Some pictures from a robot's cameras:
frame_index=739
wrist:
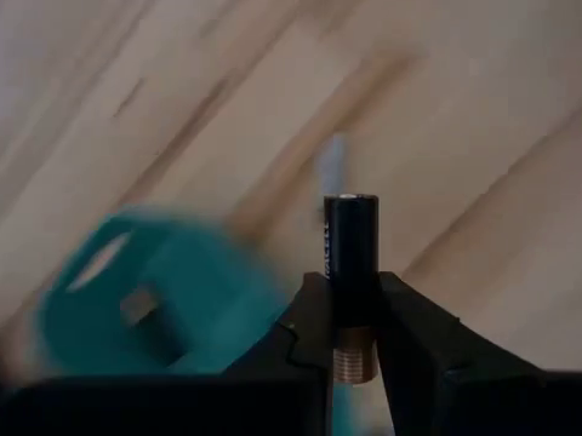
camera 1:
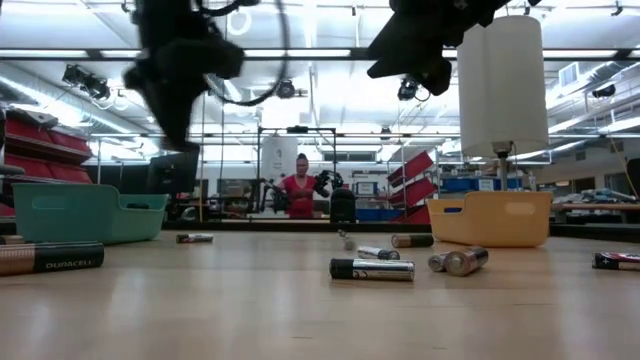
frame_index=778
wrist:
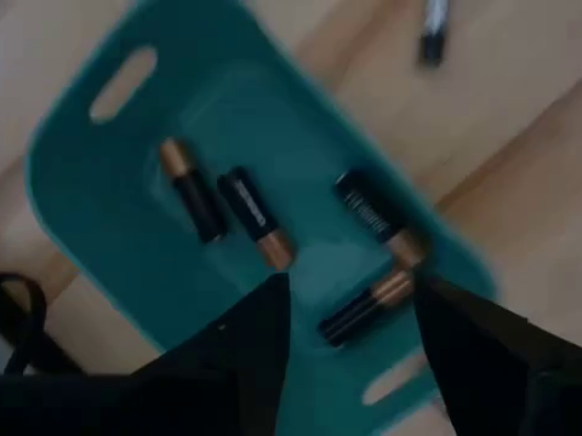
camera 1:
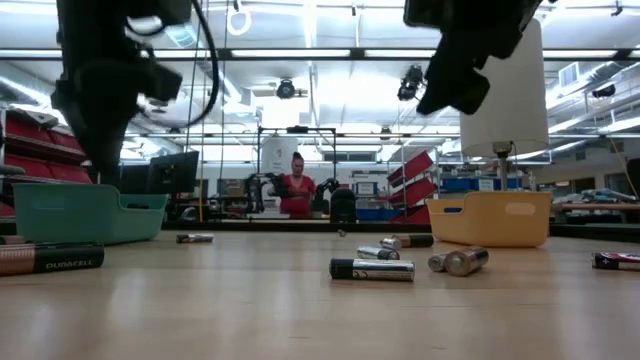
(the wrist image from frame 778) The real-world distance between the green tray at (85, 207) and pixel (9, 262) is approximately 4.2 in.
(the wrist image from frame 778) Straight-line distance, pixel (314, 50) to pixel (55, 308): 7.7 in.
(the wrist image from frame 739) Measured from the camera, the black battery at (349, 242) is 3.7 in away.
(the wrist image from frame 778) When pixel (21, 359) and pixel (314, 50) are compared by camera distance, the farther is pixel (21, 359).
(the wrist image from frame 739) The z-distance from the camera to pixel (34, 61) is 10.0 in.
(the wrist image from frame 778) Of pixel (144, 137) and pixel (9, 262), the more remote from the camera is pixel (9, 262).
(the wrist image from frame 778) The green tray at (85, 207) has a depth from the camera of 6.2 in.
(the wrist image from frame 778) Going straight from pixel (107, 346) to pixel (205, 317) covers 3.5 in.
